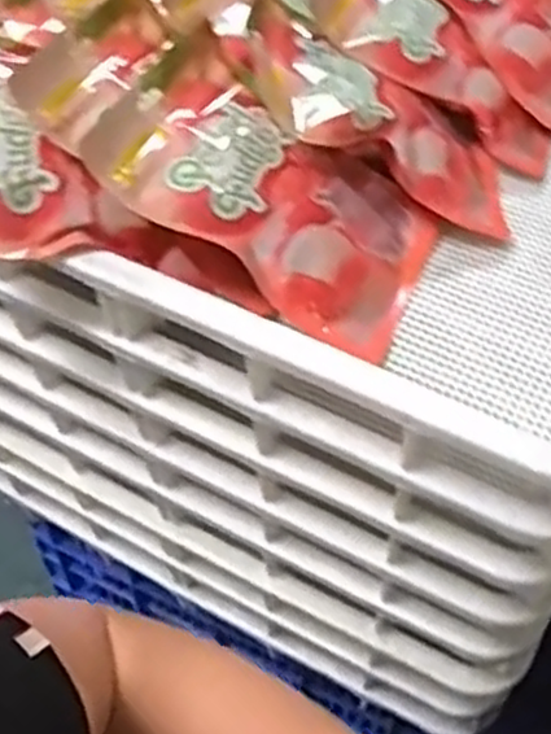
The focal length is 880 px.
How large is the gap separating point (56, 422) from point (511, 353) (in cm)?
39.0

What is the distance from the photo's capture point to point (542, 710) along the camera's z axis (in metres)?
0.808

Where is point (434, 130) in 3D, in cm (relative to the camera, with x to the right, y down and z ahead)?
(11.2, -16.5, 60.5)

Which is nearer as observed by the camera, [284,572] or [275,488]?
[275,488]

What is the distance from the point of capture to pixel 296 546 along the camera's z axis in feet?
2.178

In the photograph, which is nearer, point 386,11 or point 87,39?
point 87,39

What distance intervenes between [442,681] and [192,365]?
0.334 metres

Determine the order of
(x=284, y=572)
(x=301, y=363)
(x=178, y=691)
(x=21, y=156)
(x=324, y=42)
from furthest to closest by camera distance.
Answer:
(x=284, y=572)
(x=324, y=42)
(x=21, y=156)
(x=301, y=363)
(x=178, y=691)

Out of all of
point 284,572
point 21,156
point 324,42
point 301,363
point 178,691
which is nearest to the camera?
point 178,691

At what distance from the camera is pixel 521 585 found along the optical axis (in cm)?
52.9

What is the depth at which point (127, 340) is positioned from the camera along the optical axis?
1.875 feet

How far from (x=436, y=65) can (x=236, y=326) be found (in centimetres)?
27.1

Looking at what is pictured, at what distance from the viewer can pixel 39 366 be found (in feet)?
2.269

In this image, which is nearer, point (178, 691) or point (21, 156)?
point (178, 691)

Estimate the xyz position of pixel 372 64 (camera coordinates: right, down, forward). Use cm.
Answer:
(7.0, -21.5, 61.7)

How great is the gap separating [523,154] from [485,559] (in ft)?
0.991

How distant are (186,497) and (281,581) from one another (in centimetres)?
10.4

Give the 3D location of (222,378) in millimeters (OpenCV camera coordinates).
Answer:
(-32, 7, 546)

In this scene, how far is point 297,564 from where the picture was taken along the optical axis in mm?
673

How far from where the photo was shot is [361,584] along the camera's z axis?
2.113 feet

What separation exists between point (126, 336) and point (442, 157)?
246 millimetres

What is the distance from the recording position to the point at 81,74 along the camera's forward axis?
0.560 m

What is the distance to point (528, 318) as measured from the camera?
55.4 centimetres
